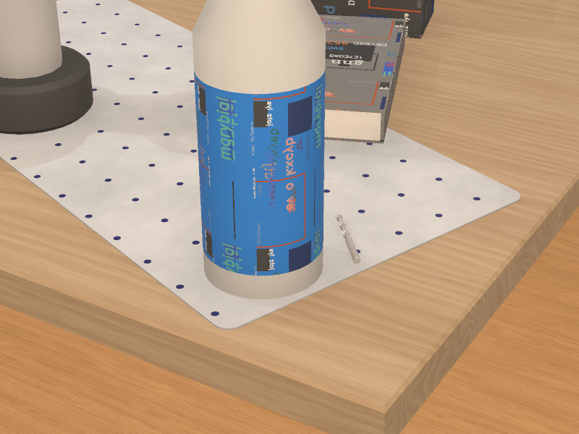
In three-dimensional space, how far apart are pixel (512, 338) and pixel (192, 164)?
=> 53.4 in
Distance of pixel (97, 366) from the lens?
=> 76.0 in
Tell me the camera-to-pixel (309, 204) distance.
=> 23.1 in
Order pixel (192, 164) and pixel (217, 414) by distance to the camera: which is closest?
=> Pixel (192, 164)
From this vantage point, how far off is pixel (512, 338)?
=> 78.5 in
